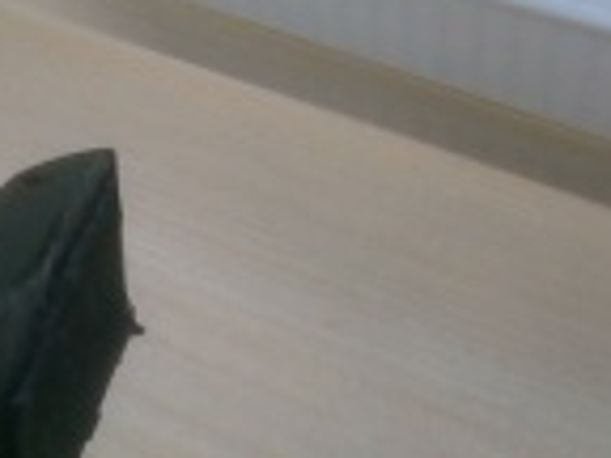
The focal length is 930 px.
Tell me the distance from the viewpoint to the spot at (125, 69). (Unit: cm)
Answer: Approx. 23.0 cm
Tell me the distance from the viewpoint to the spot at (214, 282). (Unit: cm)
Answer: Approx. 19.8 cm
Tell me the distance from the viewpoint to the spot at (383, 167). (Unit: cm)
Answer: Approx. 20.6 cm
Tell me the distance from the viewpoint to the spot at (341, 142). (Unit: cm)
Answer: Approx. 21.1 cm
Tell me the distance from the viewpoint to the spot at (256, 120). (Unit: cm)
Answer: Approx. 21.7 cm
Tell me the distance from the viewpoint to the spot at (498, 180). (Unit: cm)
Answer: Approx. 20.1 cm
